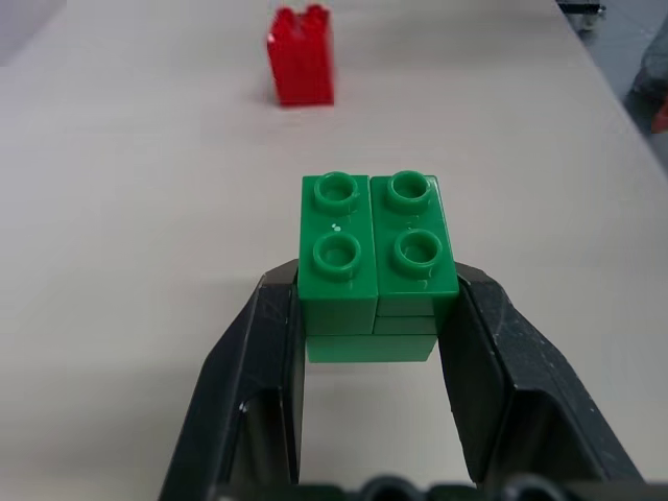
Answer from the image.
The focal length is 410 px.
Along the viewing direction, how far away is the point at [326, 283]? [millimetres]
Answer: It's about 82 millimetres away.
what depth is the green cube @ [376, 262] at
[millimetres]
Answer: Depth: 84 millimetres.
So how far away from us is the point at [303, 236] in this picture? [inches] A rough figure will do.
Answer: 3 inches, roughly.
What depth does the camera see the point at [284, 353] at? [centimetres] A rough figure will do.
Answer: 7 centimetres.
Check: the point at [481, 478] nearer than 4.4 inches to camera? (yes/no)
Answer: Yes.
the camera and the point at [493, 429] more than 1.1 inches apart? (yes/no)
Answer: Yes.
